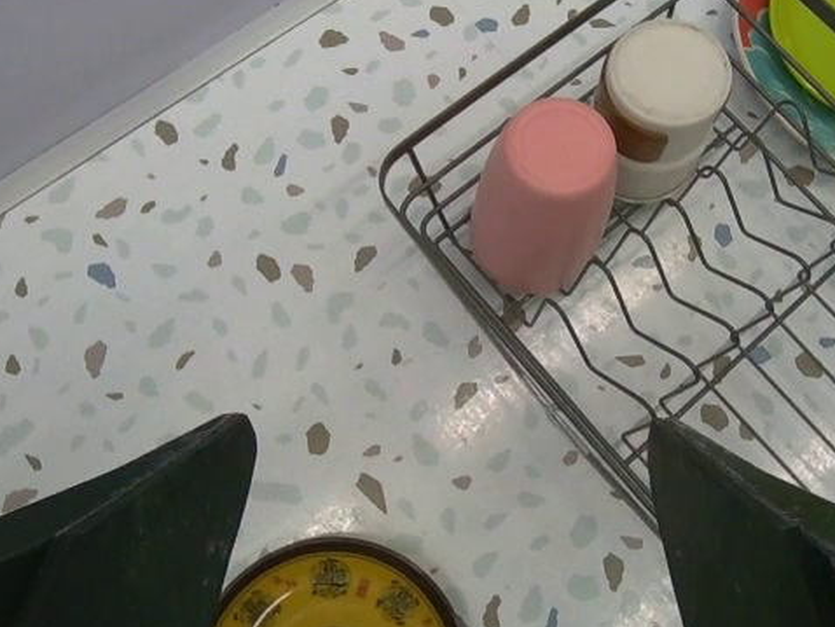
With col = int(2 * x / width), which index would the pink cup get, column 1 or column 0?
column 1
Going by the picture, should the pink cup be shifted right or left to make it more off-centre?
right
